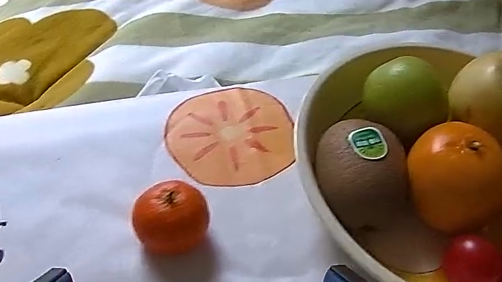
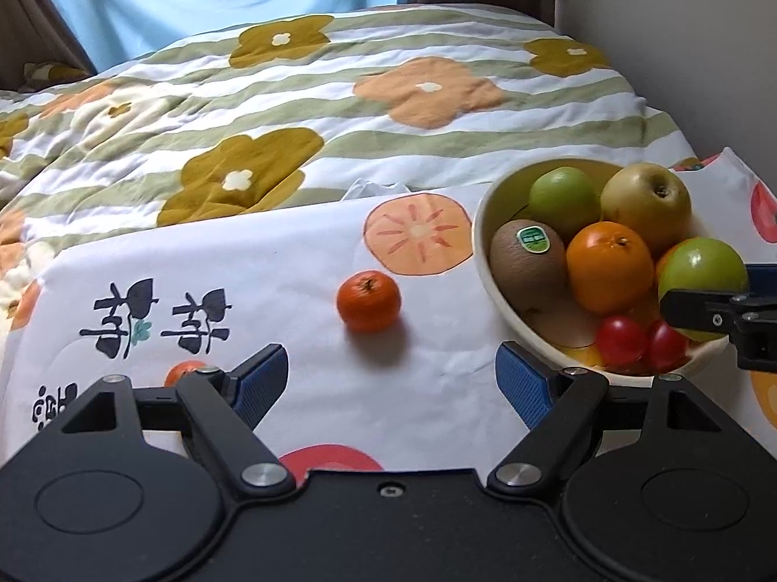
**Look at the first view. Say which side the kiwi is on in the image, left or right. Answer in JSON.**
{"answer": "right"}

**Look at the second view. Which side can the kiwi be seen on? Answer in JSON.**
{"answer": "right"}

